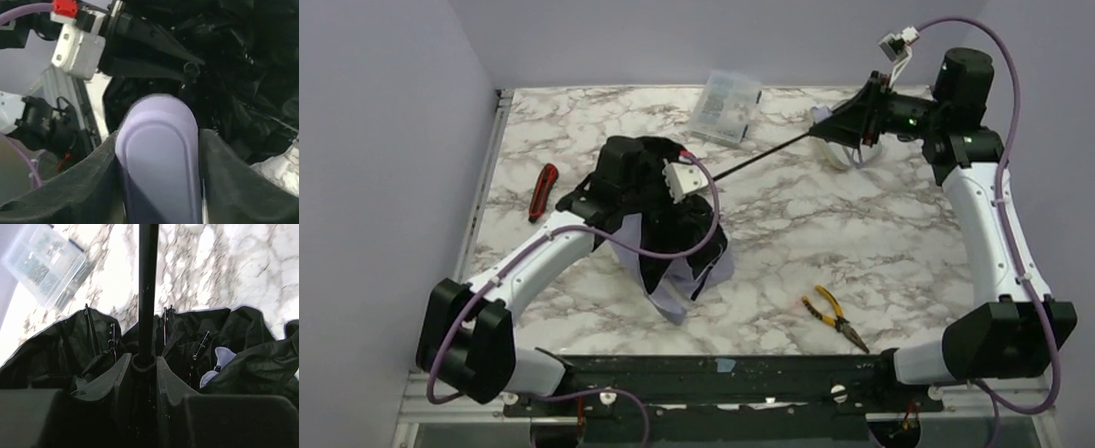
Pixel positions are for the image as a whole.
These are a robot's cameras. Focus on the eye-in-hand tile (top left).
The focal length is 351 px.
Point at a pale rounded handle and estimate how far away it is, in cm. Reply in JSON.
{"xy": [158, 179], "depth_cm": 11.8}
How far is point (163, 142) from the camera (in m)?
0.116
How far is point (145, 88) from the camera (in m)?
0.449
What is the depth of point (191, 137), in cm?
12.0
